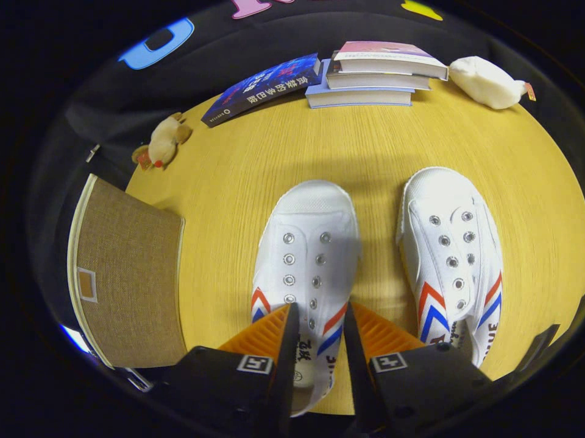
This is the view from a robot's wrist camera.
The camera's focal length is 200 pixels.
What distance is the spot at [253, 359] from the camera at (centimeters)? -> Roughly 6.4 centimeters from the viewpoint.
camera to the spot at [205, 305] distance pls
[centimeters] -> 22.0 centimeters.
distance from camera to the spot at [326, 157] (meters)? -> Depth: 0.229 meters.
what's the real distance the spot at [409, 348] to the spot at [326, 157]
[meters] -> Approximately 0.229 meters.
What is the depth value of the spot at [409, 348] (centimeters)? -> About 6.4 centimeters from the camera.
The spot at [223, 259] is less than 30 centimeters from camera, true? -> Yes.
